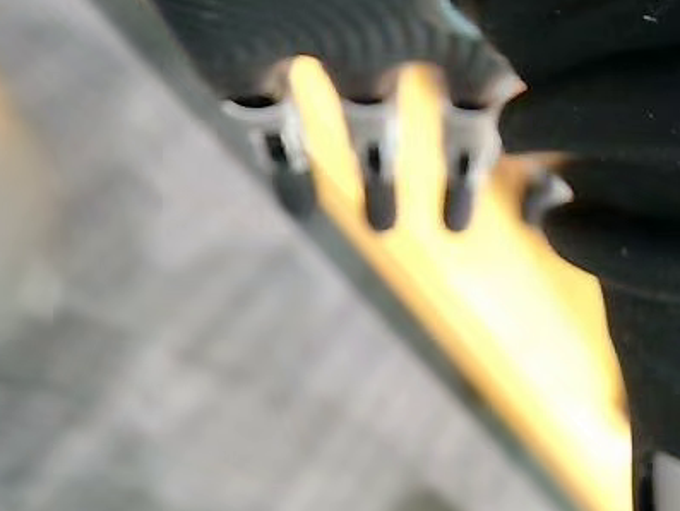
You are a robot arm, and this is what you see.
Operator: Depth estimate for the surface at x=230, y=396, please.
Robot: about 611 millimeters
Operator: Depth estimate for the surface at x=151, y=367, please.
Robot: about 565 millimeters
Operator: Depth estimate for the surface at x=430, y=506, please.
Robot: about 766 millimeters
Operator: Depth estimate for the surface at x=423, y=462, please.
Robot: about 769 millimeters
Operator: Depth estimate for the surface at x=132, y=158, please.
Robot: about 582 millimeters
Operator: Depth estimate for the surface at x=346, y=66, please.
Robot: about 101 millimeters
